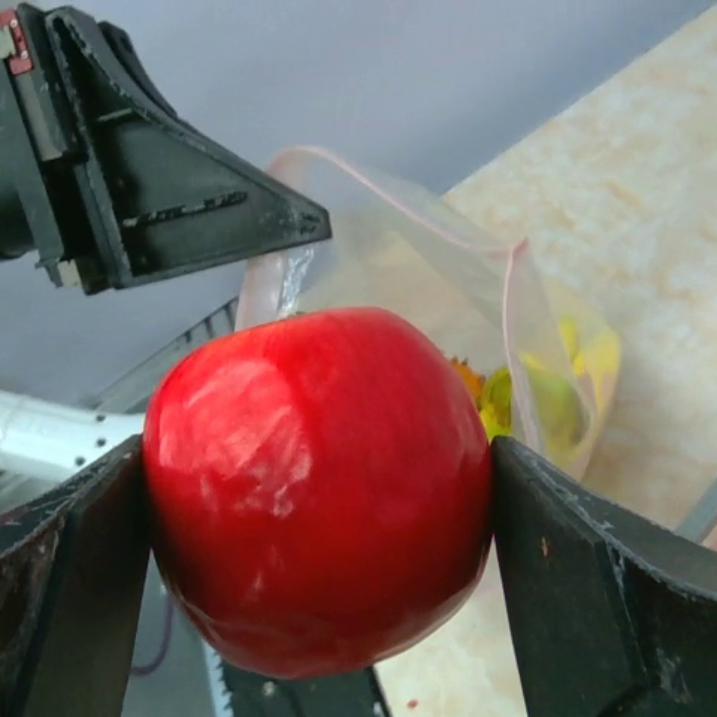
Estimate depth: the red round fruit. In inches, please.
approx. 4 inches

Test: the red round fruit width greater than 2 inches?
yes

